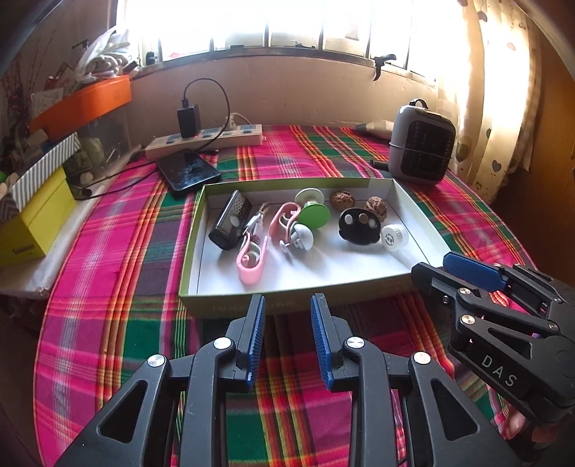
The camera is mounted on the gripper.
Camera's view: is rightward or leftward the way to push the black charger so it ends up touching the white knob?
[A] rightward [B] leftward
[A]
Someone behind the camera has a finger on the dark phone. Should I tell them to slide it right or left to reach the black disc?
[A] right [B] left
[A]
If objects in the photo were listed from top to bottom, which of the black charger or the black disc would come earlier?
[A] the black charger [B] the black disc
[A]
If the camera were level and pointing due south, would the black charger be toward the east or west?
[A] east [B] west
[A]
Using pixel coordinates with the origin at the top-left corner, does the dark phone have a larger x value than the green-and-white spool?
[A] yes [B] no
[B]
In the OpenGL convention, where the camera looks down the negative z axis, which object has a z value nearer to zero, the dark phone or the white ribbed cap at pixel (394,235)?
[A] the white ribbed cap [B] the dark phone
[A]
